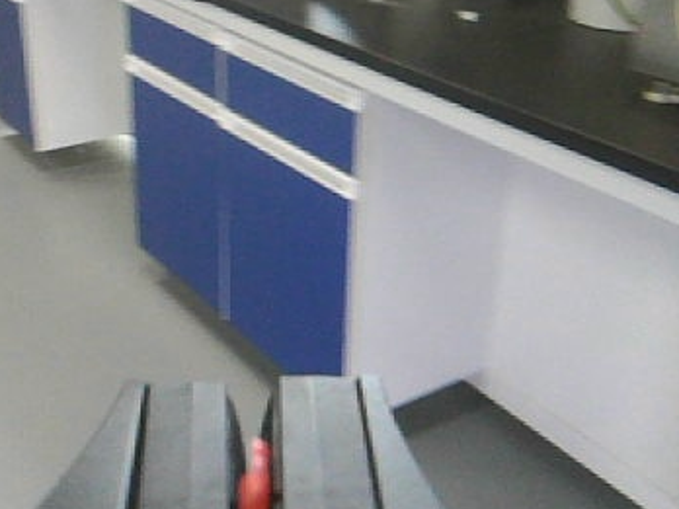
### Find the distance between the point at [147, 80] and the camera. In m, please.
approximately 1.931 m

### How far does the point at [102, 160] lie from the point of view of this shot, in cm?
approximately 279.6 cm

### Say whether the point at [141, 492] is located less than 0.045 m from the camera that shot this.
no

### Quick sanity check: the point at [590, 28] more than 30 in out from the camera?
yes

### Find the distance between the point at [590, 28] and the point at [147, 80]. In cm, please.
approximately 91.4 cm

